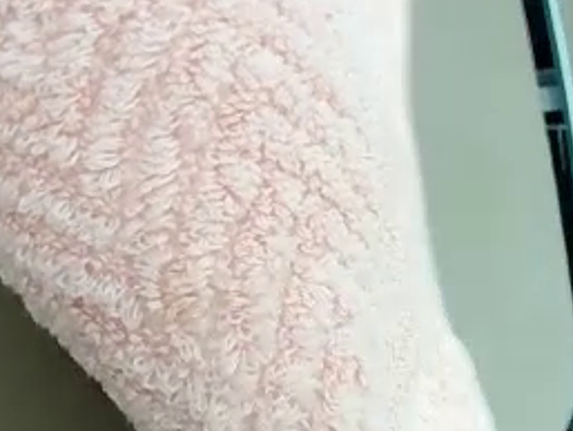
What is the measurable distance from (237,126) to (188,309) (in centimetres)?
2.8

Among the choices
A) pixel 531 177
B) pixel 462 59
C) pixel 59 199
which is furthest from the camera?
pixel 531 177

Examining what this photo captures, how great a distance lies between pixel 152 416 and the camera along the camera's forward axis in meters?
0.120

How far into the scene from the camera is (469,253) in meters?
0.472

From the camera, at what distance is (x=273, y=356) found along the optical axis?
12.0 centimetres

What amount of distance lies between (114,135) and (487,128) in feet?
1.480

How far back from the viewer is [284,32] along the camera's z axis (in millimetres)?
125

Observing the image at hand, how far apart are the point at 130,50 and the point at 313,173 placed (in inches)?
1.31

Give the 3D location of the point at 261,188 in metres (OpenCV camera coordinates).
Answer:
(-0.004, -0.004, 0.120)

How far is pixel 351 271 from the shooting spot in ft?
0.412

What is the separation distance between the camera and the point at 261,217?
12.0cm

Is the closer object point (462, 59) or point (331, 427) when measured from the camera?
point (331, 427)

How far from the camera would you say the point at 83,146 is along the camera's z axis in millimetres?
114

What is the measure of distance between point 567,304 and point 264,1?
2.133 feet

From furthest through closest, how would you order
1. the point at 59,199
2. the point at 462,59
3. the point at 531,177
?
the point at 531,177 → the point at 462,59 → the point at 59,199

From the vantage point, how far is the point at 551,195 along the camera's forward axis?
694 mm

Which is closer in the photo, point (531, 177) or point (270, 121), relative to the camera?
point (270, 121)

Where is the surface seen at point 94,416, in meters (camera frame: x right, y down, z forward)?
(-0.050, 0.051, 0.202)

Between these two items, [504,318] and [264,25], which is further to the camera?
[504,318]

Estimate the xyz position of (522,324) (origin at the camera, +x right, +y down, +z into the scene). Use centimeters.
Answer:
(17.2, 7.8, 56.7)

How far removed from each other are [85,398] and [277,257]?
102 millimetres

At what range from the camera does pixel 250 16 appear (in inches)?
4.81

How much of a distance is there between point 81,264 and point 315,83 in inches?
1.78
